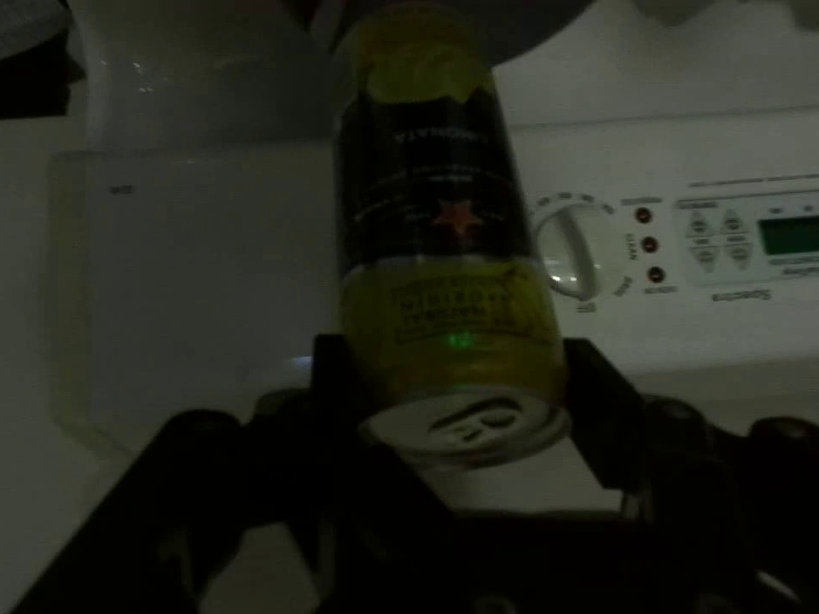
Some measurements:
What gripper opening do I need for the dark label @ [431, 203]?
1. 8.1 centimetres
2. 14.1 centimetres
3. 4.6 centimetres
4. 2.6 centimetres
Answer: 3.
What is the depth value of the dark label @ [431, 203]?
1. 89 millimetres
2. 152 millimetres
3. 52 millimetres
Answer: 2.
